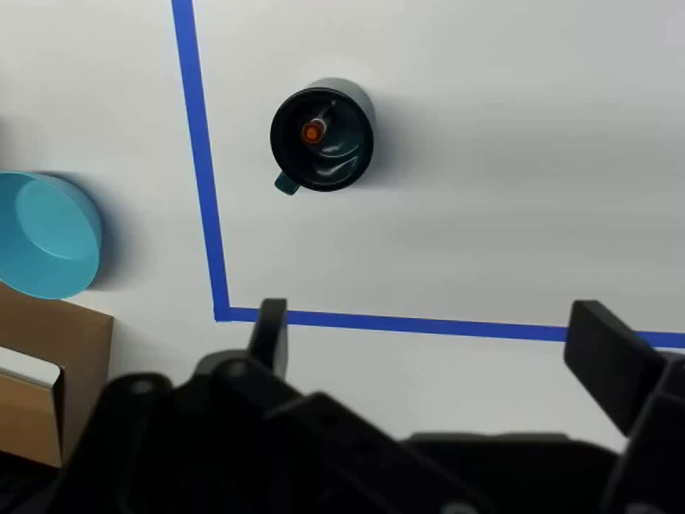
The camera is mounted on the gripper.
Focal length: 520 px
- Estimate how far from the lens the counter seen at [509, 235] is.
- Approx. 642 mm
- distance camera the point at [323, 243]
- Approx. 675 mm
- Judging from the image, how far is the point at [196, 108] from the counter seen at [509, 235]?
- Approx. 403 mm
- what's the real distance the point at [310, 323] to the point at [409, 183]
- Approx. 246 mm
